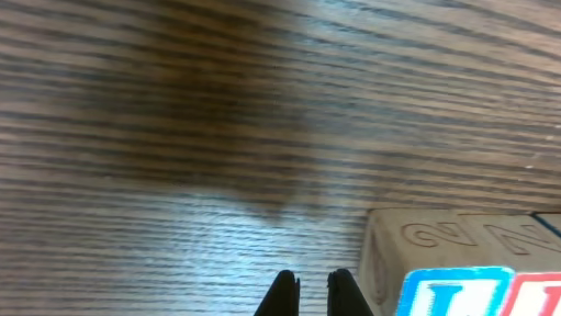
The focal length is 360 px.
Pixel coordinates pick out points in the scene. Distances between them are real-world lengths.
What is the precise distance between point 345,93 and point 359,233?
0.046m

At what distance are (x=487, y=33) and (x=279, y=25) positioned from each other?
57 mm

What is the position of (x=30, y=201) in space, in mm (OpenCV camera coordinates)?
(-68, 12, 102)

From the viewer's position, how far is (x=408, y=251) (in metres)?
0.092

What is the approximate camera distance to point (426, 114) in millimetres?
101

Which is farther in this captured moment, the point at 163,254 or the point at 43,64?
the point at 163,254

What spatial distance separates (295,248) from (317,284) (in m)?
0.017

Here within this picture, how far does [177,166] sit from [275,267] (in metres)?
0.045

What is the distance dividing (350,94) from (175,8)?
0.160 feet

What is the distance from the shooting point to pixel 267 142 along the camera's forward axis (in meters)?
0.100

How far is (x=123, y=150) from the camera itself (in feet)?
0.322

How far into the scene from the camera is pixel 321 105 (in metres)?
0.098

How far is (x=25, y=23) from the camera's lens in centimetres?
8.6

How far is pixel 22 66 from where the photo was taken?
0.089 metres

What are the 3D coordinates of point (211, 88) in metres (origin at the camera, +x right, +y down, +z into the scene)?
(-0.018, -0.018, 0.094)

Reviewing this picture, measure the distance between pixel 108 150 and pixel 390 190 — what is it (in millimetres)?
82

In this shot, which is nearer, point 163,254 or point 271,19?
point 271,19

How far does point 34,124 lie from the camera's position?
0.309 ft

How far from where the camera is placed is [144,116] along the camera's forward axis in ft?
0.313

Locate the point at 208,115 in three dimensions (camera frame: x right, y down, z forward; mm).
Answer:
(-19, -11, 96)
